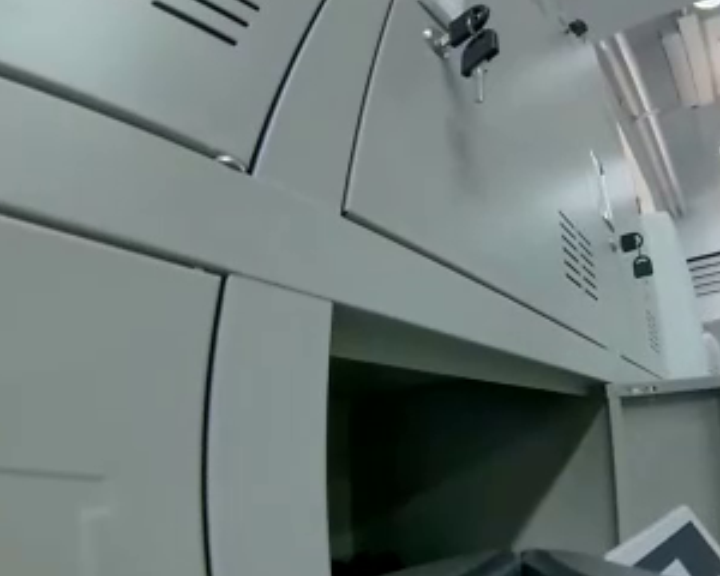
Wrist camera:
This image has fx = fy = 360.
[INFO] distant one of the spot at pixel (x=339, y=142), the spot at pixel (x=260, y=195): The spot at pixel (x=339, y=142)
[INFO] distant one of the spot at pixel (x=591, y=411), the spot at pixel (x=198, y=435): The spot at pixel (x=591, y=411)
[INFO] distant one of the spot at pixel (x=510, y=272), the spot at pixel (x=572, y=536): The spot at pixel (x=572, y=536)
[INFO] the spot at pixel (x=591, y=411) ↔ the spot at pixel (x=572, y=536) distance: 0.117 m
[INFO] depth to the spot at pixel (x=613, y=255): 0.327 m
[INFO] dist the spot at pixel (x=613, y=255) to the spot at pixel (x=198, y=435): 0.396 m
